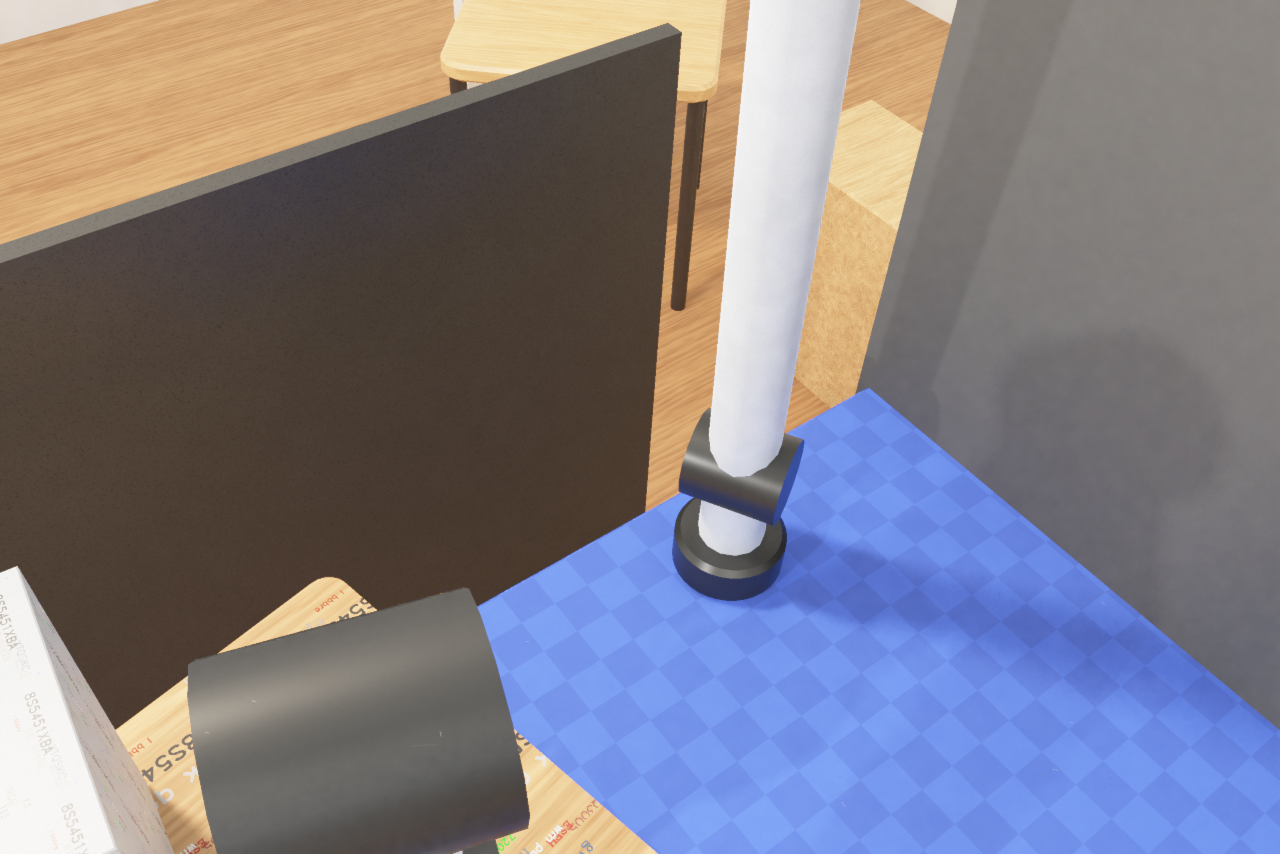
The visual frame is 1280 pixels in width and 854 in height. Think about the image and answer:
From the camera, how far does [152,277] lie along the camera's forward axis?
0.83 meters

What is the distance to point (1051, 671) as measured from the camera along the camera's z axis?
0.79m

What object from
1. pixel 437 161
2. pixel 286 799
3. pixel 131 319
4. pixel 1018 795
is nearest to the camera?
pixel 286 799

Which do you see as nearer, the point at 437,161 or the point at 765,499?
the point at 765,499

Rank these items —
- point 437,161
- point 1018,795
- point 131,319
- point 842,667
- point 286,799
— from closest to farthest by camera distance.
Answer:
point 286,799, point 1018,795, point 842,667, point 131,319, point 437,161

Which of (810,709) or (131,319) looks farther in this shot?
(131,319)

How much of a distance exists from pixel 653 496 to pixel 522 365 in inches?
27.16

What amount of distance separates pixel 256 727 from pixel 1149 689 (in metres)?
0.65

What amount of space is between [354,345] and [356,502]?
0.20 metres

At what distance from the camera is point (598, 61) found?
0.96m

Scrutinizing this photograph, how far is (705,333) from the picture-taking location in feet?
6.79

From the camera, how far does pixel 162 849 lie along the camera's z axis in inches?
24.30

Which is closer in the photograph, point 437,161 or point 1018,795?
point 1018,795

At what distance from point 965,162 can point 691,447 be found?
27.1 centimetres

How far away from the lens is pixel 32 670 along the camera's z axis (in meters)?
0.50

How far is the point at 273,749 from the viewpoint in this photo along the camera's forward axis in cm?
31.8

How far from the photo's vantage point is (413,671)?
1.097 feet

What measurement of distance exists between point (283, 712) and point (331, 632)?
0.105 ft

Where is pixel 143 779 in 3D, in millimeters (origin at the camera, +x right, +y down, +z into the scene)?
(-298, 211, 688)

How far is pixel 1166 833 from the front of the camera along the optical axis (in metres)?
0.71

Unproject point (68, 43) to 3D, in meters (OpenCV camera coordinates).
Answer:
(-1.319, -0.885, 2.649)

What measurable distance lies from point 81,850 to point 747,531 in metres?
0.45

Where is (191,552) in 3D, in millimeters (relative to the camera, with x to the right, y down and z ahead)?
(-402, 113, 1029)
